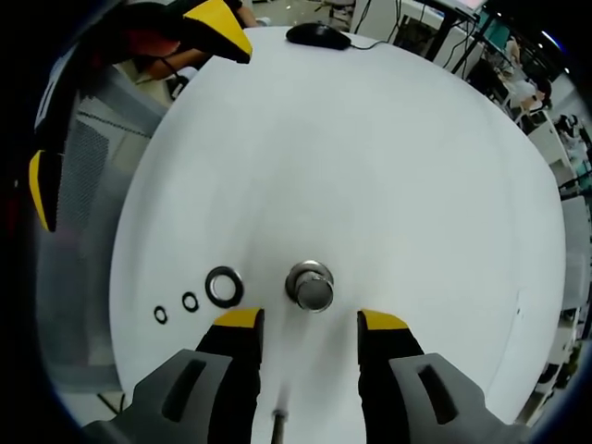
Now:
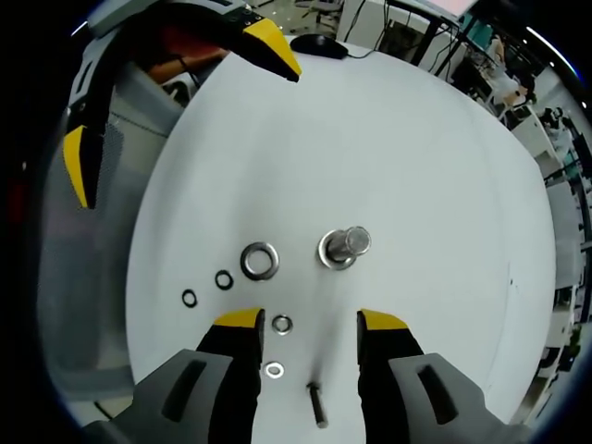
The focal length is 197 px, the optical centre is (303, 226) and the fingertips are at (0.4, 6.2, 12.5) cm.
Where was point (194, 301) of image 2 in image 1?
[165, 318]
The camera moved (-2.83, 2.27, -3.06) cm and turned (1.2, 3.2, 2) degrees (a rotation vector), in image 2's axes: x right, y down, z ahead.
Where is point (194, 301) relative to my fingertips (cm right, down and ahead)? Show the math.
Same point in image 1: (165, 318)
Lens distortion: too large to triangulate
Depth by eye ~ 16.0 cm
Right of the camera ~ -10.5 cm
Down from the camera ~ 7.3 cm
Offset = (right, down, depth) - fingertips = (-10.5, 7.3, 16.0) - (0.4, 6.2, 12.5) = (-10.9, 1.1, 3.5) cm
If I closed now, would that point be between the fingertips? no
